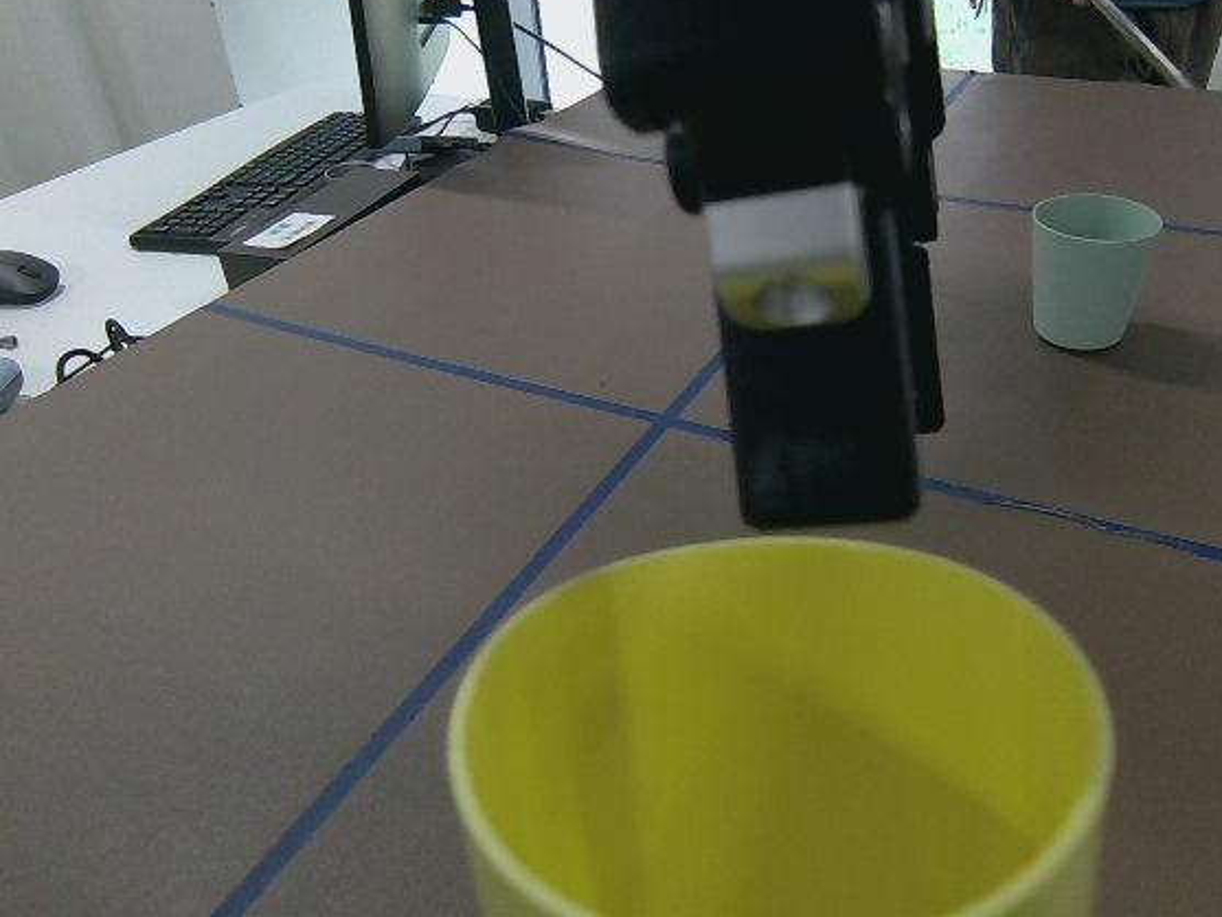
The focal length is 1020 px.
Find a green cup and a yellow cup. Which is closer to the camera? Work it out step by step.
Green cup: pixel (1093, 238), depth ≈ 67.3 cm
Yellow cup: pixel (773, 725), depth ≈ 13.5 cm
Comparison: 13.5 < 67.3
Answer: yellow cup
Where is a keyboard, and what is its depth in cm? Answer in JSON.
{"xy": [286, 172], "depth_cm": 125.1}
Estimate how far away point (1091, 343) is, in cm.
65.9
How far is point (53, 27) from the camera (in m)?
2.227
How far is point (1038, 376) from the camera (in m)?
0.642
